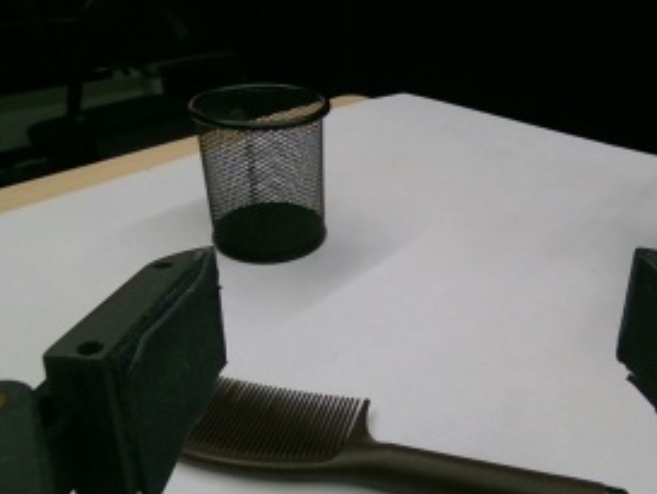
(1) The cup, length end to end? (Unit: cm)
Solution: The overall length of the cup works out to 12.5 cm.
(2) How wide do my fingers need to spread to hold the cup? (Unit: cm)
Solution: Side to side, the width of the cup is about 7.5 cm.
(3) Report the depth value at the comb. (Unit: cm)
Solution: Relative to the camera, the comb sits at a depth of 23.5 cm.
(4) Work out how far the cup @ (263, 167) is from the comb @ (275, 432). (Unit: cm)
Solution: The distance separating the cup @ (263, 167) and the comb @ (275, 432) is roughly 16.4 cm.
